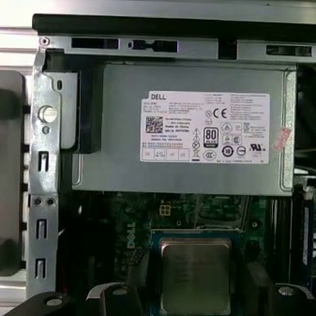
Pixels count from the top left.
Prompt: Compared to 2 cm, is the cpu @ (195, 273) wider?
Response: Yes.

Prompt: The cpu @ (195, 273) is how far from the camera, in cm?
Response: 15.2 cm.

